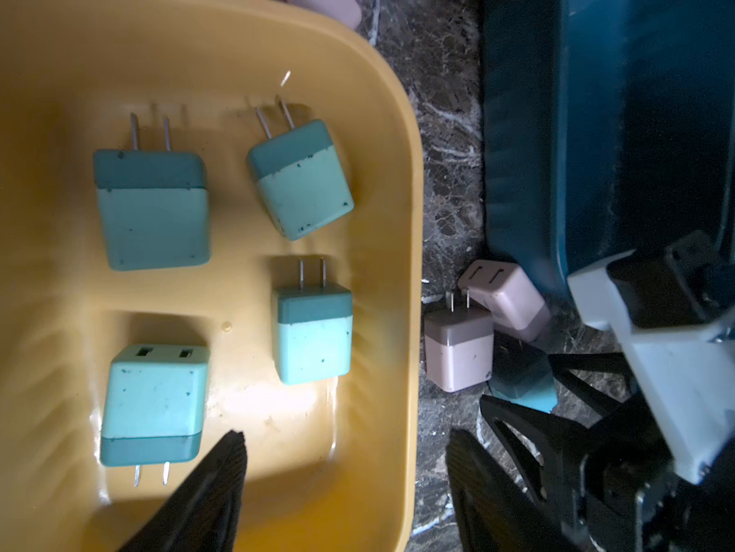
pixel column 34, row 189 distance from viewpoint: 12 centimeters.
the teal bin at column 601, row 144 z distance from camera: 27 centimeters.
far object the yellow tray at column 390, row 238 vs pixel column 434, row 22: Pixel column 434, row 22.
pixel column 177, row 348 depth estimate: 15 centimeters.
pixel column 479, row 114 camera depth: 22 centimeters.
